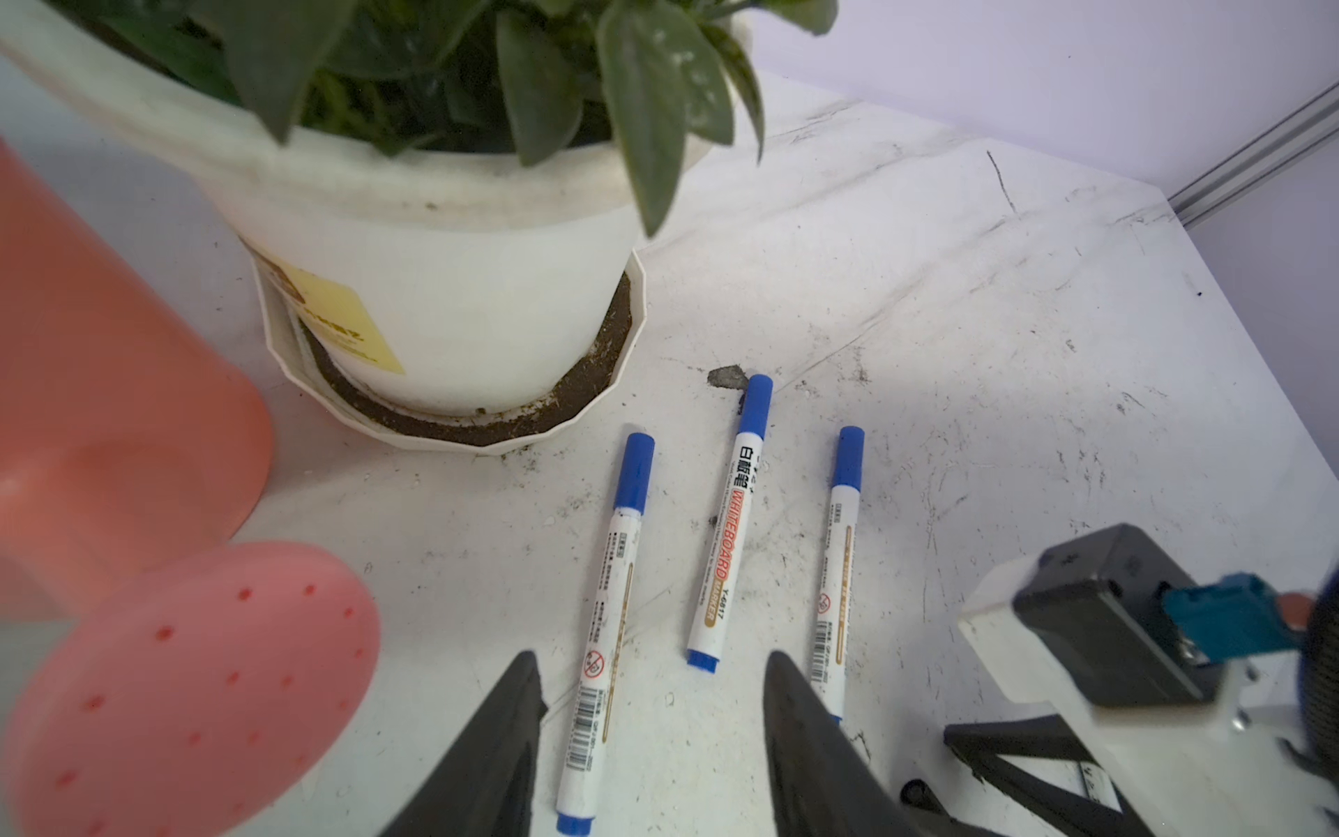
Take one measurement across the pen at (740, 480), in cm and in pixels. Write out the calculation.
True size ≈ 13.4 cm
Edge pixels: (701, 667), (763, 375)
Apparent size = sqrt((763 - 701)^2 + (667 - 375)^2) = 299 px
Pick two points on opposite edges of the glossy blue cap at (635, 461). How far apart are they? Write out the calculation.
True size ≈ 3.3 cm
Edge pixels: (629, 508), (640, 433)
Apparent size = sqrt((640 - 629)^2 + (508 - 433)^2) = 76 px
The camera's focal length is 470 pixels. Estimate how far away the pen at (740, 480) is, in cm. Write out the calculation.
Distance from the camera = focal length * true size / apparent size = 470 * 13.4 / 299 = 21.1 cm
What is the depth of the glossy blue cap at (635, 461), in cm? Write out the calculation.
Distance from the camera = focal length * true size / apparent size = 470 * 3.3 / 76 = 20.4 cm
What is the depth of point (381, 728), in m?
0.16
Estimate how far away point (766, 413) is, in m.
0.24
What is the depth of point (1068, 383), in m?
0.35
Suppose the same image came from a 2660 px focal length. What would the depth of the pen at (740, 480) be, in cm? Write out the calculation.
Distance from the camera = focal length * true size / apparent size = 2660 * 13.4 / 299 = 119.2 cm
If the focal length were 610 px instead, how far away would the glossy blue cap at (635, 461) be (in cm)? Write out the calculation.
Distance from the camera = focal length * true size / apparent size = 610 * 3.3 / 76 = 26.5 cm
